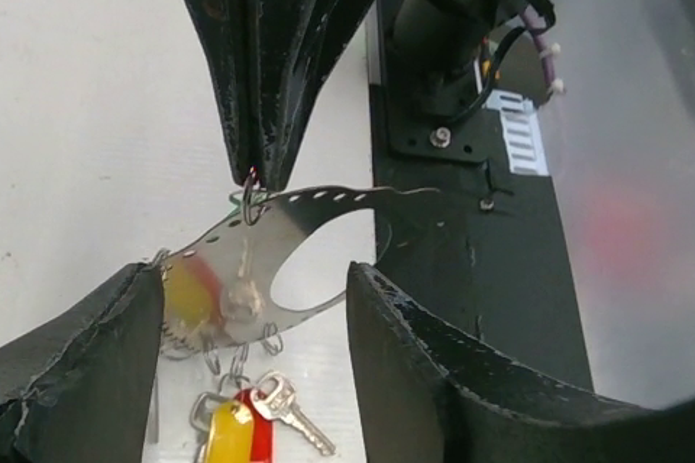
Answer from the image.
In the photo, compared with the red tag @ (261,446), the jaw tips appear higher.
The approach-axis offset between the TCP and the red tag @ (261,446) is 2.7 centimeters.
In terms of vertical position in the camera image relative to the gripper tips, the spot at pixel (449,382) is further down.
